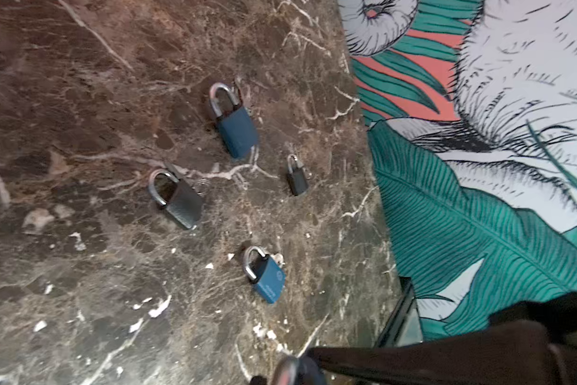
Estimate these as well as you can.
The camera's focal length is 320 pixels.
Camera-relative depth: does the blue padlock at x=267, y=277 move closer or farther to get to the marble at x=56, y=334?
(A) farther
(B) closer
(B) closer
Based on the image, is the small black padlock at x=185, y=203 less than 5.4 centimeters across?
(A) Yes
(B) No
(A) Yes
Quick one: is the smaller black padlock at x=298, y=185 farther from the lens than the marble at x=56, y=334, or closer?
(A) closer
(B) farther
(B) farther
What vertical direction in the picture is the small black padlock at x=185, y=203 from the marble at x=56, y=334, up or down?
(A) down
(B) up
(B) up
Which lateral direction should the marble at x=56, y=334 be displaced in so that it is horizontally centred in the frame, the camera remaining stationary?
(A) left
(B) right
(B) right
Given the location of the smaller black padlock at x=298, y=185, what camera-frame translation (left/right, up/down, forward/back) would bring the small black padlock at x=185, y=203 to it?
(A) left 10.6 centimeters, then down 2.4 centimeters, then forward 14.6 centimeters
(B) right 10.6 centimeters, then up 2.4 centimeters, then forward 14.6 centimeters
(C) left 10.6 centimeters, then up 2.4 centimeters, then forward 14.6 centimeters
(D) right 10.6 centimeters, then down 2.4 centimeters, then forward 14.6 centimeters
(B) right 10.6 centimeters, then up 2.4 centimeters, then forward 14.6 centimeters
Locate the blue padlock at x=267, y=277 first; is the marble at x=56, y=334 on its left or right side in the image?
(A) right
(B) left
(B) left
